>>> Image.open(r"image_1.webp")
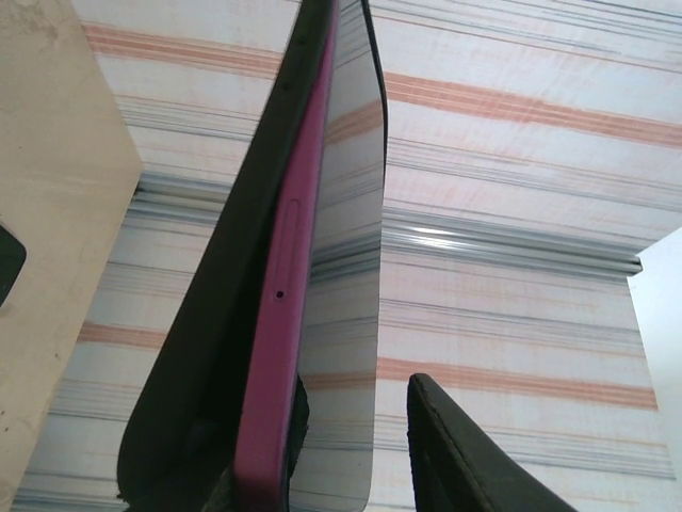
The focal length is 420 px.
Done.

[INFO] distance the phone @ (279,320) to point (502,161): 624 millimeters
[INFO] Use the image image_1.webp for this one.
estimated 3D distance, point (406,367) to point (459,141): 364 millimeters
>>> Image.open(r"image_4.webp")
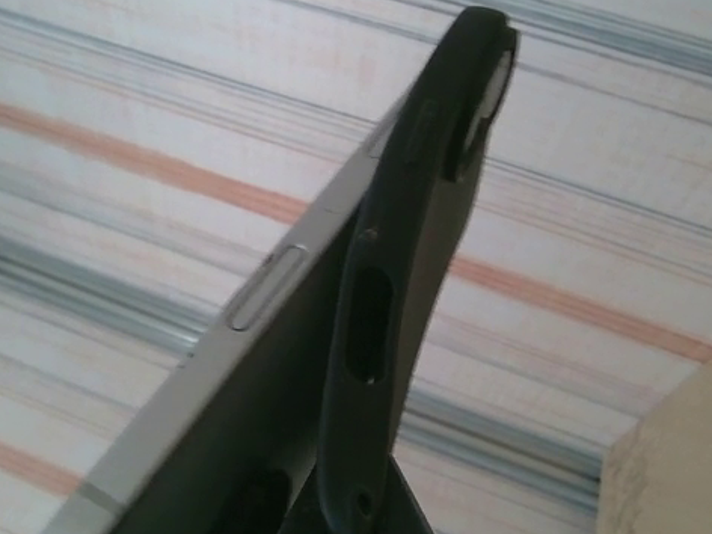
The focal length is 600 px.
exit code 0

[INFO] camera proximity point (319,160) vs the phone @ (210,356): The phone @ (210,356)
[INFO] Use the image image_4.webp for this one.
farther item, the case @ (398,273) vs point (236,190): Point (236,190)
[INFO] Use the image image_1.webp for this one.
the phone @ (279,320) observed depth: 69 millimeters
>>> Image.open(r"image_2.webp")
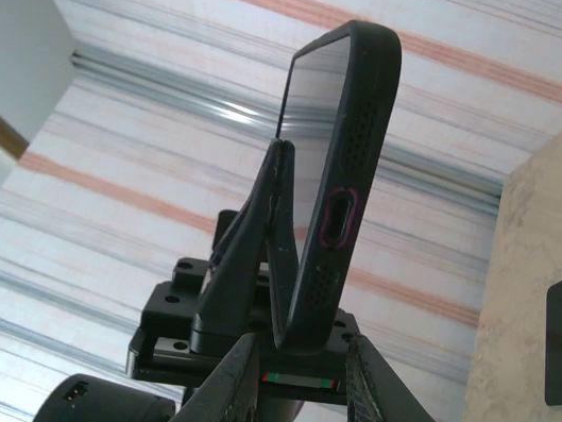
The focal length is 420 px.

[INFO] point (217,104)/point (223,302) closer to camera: Point (223,302)
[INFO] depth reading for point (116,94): 926 millimeters
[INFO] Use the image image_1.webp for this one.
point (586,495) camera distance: 630 millimeters
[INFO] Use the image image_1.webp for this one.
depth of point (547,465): 642 millimeters
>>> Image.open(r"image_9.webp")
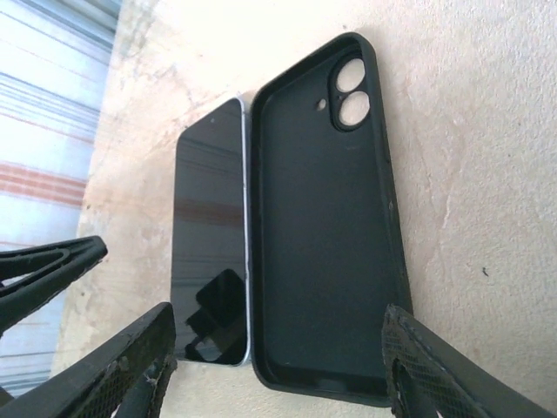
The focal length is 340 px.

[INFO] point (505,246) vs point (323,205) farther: Point (323,205)
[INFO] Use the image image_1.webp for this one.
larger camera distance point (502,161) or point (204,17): Point (502,161)
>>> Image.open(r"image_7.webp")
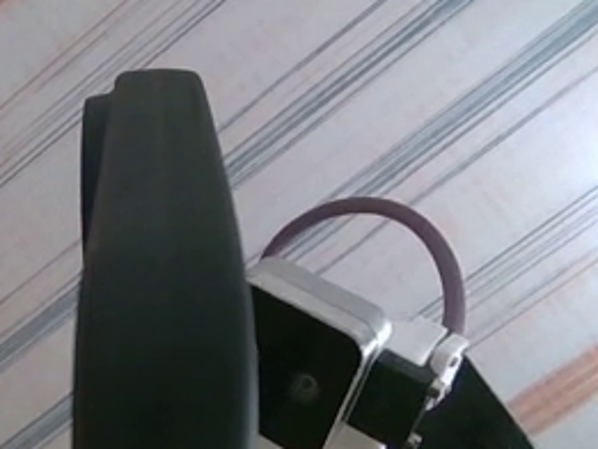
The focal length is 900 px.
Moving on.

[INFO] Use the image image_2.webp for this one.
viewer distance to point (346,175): 79 millimeters
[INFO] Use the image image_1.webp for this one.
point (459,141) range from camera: 592 millimeters
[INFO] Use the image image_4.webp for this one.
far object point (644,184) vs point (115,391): Point (115,391)
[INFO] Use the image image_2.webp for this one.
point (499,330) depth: 619 millimeters
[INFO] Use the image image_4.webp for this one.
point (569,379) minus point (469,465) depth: -115 millimeters
